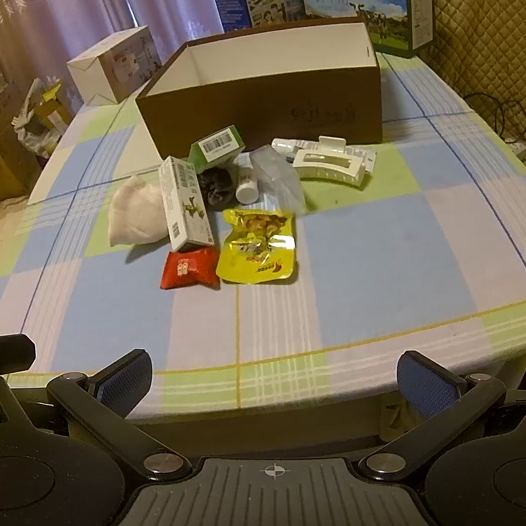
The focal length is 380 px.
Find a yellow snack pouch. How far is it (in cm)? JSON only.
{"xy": [258, 246], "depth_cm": 39.7}
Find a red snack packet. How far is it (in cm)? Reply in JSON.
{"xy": [189, 268], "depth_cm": 38.7}
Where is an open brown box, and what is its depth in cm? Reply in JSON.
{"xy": [270, 106], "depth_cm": 47.8}
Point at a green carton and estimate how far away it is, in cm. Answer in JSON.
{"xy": [218, 146], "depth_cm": 42.1}
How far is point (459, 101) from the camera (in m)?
0.543
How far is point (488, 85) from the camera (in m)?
0.851
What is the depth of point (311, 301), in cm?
35.9
